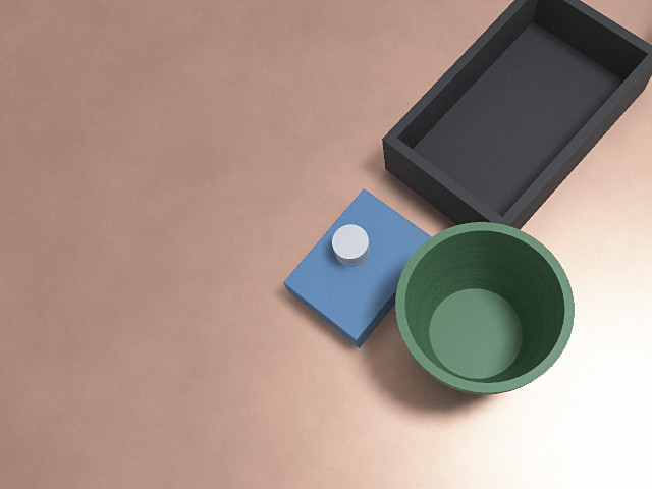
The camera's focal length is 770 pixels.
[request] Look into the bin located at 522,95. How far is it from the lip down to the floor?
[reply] 4 cm
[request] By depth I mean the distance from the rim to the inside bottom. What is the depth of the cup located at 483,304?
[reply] 6 cm
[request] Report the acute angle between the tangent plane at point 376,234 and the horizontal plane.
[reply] 0°
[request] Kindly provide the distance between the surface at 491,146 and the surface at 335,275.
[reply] 13 cm
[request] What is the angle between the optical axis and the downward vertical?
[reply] 20°
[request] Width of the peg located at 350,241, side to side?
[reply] 2 cm
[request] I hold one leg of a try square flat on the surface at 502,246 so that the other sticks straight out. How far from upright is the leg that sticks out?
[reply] 83°
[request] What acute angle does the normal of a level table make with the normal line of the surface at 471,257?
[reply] 78°
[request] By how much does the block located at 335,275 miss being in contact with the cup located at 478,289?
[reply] 1 cm
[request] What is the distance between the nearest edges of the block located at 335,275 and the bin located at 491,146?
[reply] 2 cm
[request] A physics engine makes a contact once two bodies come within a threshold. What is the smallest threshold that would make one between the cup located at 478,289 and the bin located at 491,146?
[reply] 1 cm
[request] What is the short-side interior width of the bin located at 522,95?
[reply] 8 cm
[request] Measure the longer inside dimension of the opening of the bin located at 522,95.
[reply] 13 cm
